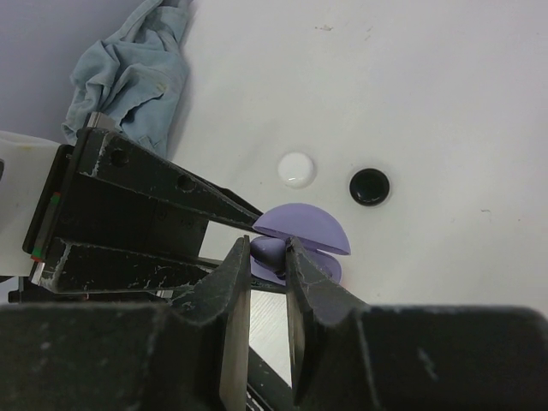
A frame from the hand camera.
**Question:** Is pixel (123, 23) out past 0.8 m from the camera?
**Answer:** no

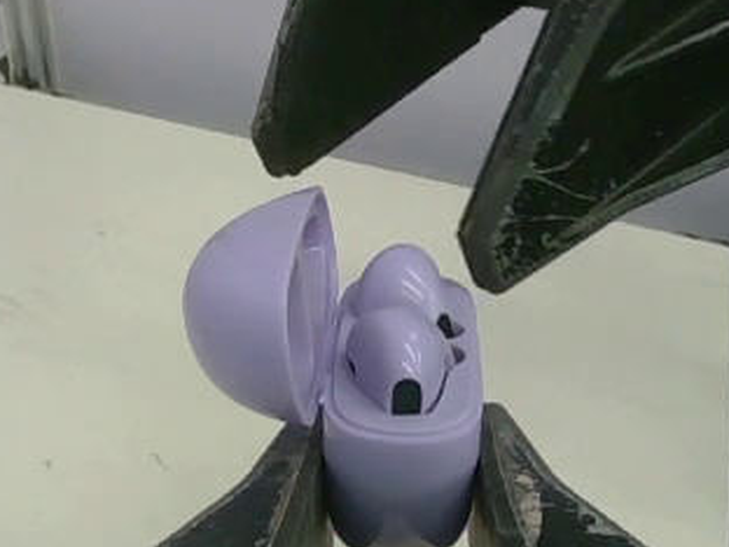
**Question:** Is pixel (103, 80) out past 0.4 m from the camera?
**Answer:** yes

